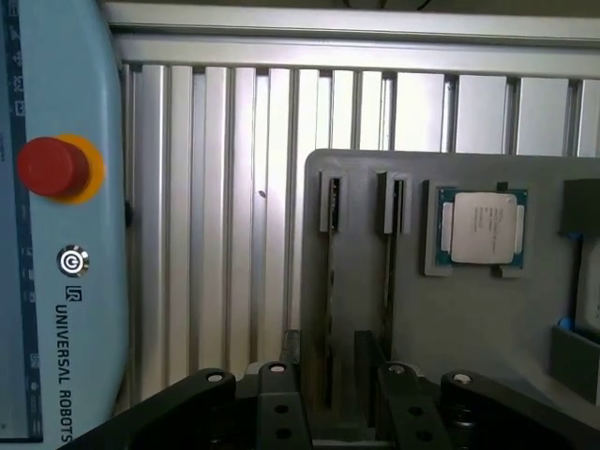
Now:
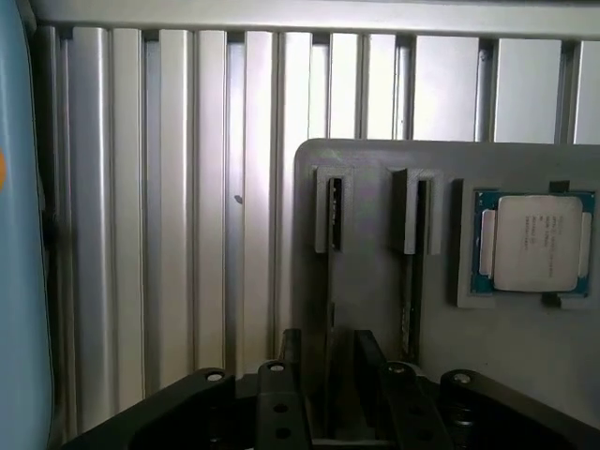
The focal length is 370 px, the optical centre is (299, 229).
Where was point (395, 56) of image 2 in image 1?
[381, 87]
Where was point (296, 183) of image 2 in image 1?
[306, 182]
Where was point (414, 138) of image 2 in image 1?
[395, 148]
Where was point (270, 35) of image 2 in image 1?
[288, 71]
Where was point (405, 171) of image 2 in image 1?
[385, 173]
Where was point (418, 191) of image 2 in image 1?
[394, 188]
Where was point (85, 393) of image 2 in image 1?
[144, 339]
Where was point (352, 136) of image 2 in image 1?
[348, 147]
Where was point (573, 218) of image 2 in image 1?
[510, 210]
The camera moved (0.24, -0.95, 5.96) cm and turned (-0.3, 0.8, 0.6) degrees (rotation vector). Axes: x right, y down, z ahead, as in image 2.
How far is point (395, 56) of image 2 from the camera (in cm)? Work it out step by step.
In image 1: (381, 87)
Lens distortion: small
Without the rotation = (381, 87) rotated by (0.3, -0.8, -0.6) degrees = (374, 84)
Disparity in y = 84 - 56 = 28 px
Pixels from centre = 84 - 229 = -145 px
Depth = (focal length * move down - pixels from centre * move ahead) / disparity = (370 * (-0.95) - (-145) * 5.96) / 28 = (-351.5 - (-864.2)) / 28 = 512.7 / 28 = 18.3 cm
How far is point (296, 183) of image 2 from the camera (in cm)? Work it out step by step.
In image 1: (306, 182)
Lens distortion: small
Without the rotation = (306, 182) rotated by (0.3, -0.8, -0.6) degrees = (300, 180)
Disparity in x = 300 - 296 = 4 px, too small to triangulate
Depth ~ 17.3 cm
